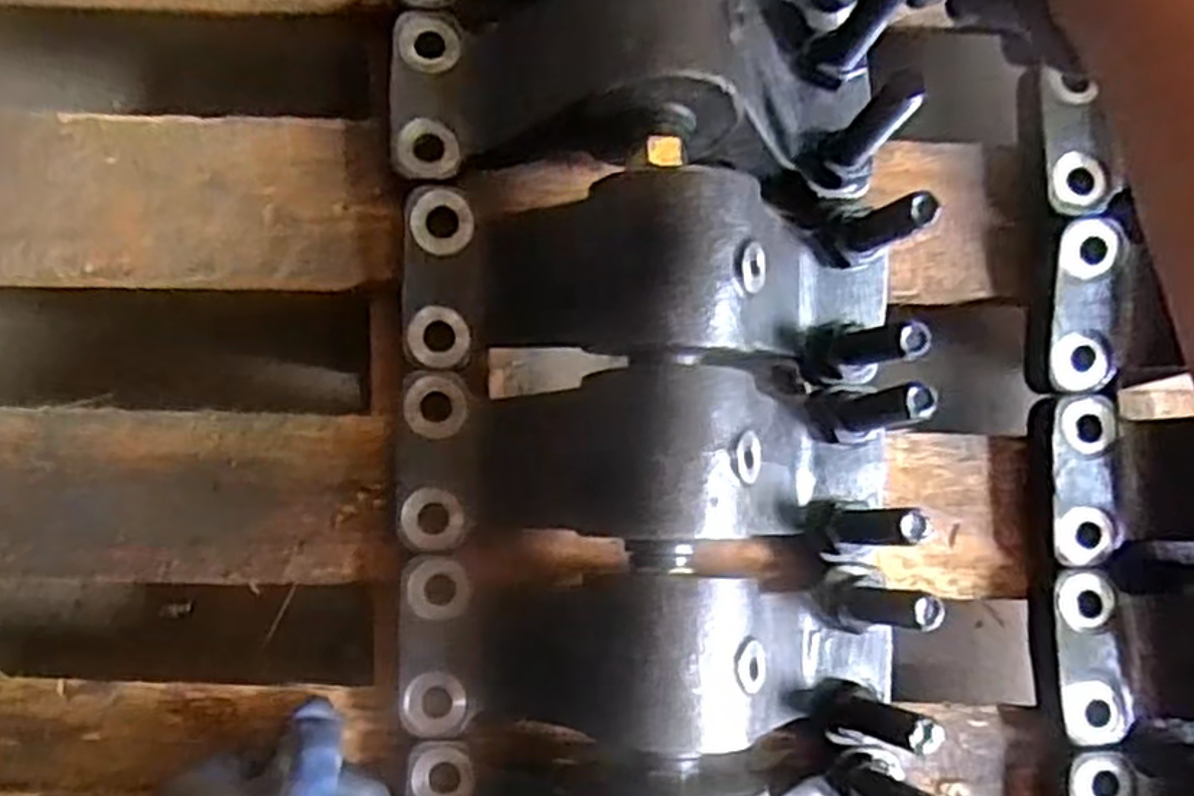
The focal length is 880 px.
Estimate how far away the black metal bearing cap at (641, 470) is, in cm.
37.5
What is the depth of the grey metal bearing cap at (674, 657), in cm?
37.4
